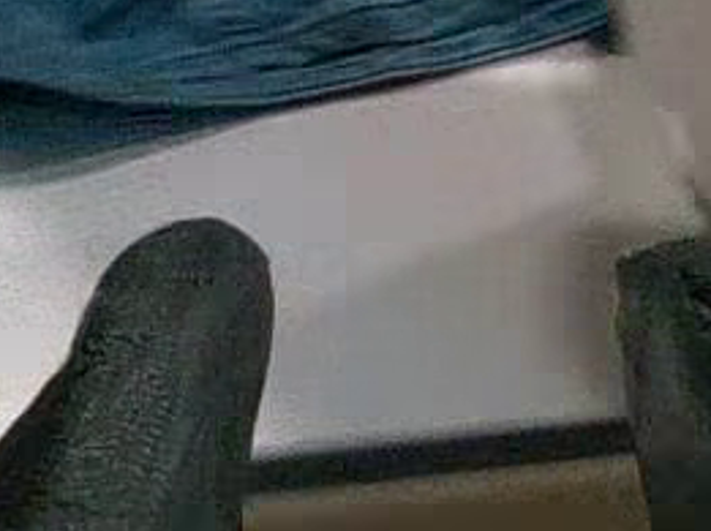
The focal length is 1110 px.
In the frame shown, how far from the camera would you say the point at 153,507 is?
63mm

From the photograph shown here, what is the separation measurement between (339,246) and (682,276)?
223 millimetres

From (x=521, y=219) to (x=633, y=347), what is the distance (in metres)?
0.23

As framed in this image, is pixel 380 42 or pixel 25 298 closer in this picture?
pixel 25 298

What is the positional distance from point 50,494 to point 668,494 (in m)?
0.05

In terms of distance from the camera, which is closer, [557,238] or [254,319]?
[254,319]

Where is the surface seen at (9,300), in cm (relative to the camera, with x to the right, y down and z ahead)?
(-8.7, 0.9, 27.7)

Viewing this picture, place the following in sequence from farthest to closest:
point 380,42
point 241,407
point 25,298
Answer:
point 380,42, point 25,298, point 241,407

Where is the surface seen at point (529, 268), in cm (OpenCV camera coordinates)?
(4.8, 0.1, 30.7)

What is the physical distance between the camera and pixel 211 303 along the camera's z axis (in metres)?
0.08

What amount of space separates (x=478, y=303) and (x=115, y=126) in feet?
0.42

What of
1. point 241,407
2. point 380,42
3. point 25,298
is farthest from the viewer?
point 380,42

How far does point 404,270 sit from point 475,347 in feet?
0.11

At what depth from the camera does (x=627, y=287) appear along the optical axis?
0.10 meters

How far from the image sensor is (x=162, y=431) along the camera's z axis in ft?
0.22

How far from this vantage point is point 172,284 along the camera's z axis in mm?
82

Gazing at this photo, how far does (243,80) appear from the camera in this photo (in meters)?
0.35

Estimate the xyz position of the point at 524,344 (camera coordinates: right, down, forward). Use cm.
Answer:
(4.3, 2.0, 28.3)

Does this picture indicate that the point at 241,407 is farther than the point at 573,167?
No

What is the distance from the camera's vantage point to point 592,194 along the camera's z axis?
335mm

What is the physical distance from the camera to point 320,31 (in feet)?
1.19

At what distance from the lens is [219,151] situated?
0.34 meters

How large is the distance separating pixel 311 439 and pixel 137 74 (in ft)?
0.48
